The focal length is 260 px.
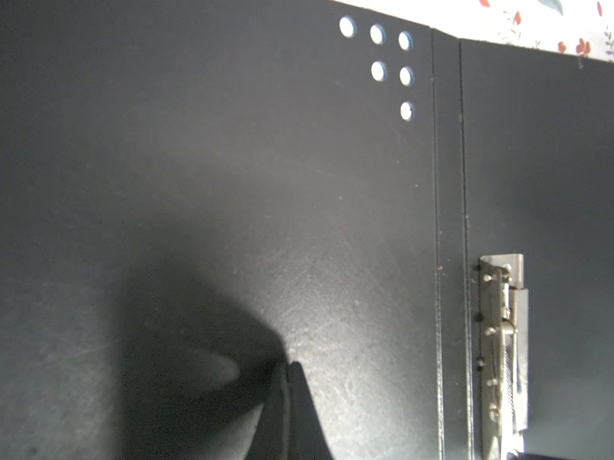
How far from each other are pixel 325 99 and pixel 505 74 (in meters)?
0.113

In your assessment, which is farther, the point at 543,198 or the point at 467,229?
the point at 543,198

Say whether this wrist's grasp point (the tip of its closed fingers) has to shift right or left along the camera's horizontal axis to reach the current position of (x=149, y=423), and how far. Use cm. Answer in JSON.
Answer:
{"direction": "left", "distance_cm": 4.2}

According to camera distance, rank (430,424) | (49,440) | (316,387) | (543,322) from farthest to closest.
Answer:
(543,322)
(430,424)
(316,387)
(49,440)

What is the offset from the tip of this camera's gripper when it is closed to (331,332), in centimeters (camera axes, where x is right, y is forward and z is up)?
(1.8, 1.2, 1.2)

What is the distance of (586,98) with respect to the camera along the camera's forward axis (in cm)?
17.9

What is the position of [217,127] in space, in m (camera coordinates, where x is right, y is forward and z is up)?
(-0.032, 0.089, 0.034)

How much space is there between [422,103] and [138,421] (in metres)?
0.163

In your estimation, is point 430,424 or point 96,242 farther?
point 430,424

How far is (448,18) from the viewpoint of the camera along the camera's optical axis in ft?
0.441

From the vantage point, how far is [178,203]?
84 millimetres

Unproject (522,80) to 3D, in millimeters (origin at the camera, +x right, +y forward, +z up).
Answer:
(120, 155, 79)

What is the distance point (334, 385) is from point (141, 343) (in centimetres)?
7.4

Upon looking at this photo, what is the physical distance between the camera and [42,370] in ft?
0.224

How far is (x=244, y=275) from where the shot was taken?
0.302ft

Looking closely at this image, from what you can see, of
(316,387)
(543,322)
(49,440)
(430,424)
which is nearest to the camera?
(49,440)

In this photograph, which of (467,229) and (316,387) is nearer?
(316,387)

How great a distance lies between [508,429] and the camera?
0.455ft

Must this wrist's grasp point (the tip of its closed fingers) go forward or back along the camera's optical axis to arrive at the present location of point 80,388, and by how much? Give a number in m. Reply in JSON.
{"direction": "back", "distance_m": 0.022}

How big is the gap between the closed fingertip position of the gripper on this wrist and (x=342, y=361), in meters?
0.026

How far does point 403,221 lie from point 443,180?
1.22 inches

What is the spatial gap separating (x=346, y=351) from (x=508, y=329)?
88 millimetres

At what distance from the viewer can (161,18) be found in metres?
0.082

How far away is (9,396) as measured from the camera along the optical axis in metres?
0.065

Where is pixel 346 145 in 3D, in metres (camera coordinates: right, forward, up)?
(0.016, 0.110, 0.033)

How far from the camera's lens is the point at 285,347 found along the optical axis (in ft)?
0.321

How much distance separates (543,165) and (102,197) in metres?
0.218
